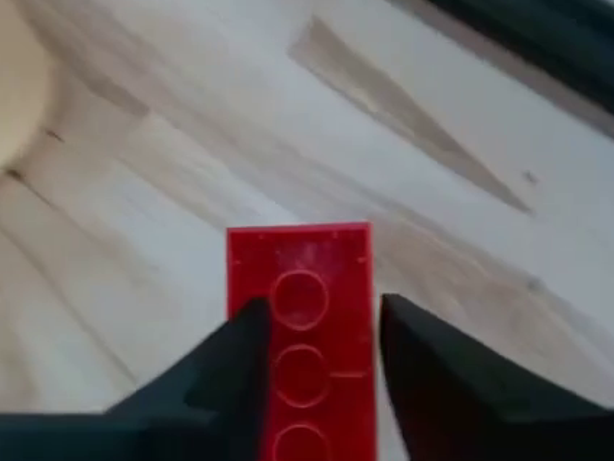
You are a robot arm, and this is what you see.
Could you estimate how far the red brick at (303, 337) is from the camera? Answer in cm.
10.1
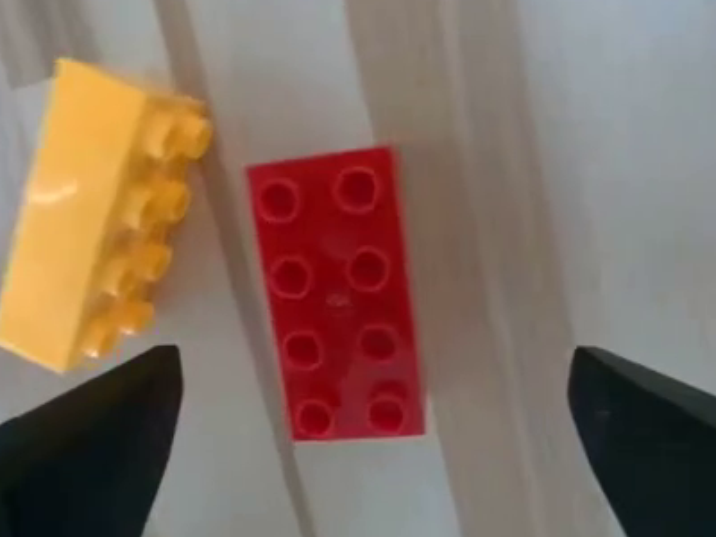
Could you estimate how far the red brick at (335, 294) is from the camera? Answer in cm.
11.7
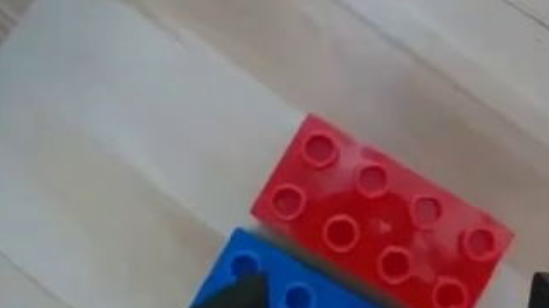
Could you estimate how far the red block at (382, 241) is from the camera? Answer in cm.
14.0
